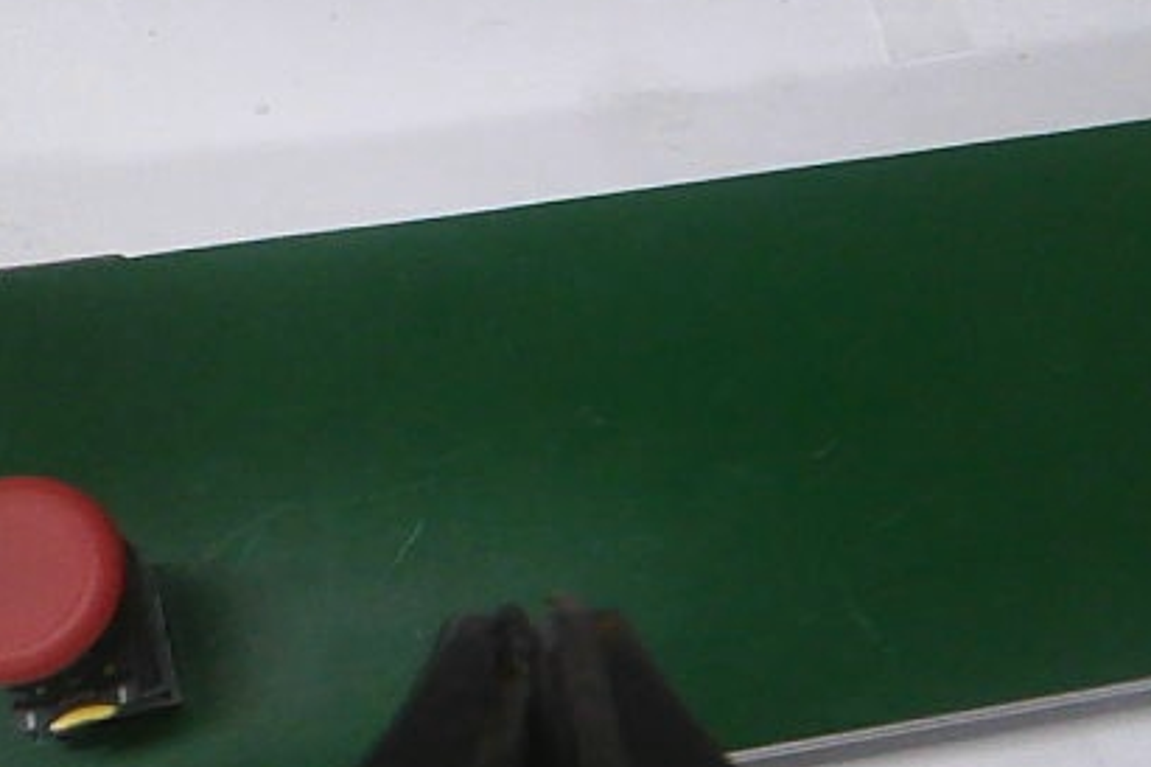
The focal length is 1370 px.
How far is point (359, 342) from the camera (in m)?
0.343
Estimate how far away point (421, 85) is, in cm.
45.1
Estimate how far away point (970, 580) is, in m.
0.327
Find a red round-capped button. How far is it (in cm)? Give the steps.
Position in the image: (15, 564)
Edge pixels: (12, 477), (12, 684)
Size in pixels = 684 - 477 = 207 px
Physical size ≈ 4.0 cm
Distance = focal length * physical size / size in pixels = 1370 * 4.0 / 207 = 26.5 cm
